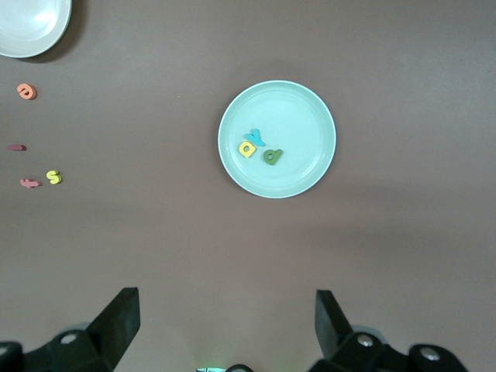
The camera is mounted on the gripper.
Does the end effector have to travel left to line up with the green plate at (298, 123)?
no
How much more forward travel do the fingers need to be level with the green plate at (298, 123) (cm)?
36.9 cm
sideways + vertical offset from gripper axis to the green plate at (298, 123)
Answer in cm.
9.8 cm right, 12.7 cm up
